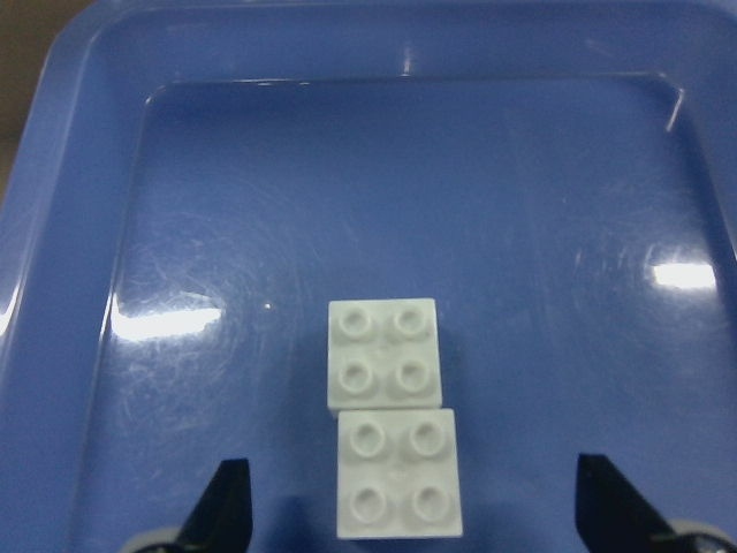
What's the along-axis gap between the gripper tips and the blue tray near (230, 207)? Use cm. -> 4.5
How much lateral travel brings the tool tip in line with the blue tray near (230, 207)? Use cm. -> left by 6.3
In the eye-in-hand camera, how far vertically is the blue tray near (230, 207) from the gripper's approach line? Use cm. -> up by 7.8
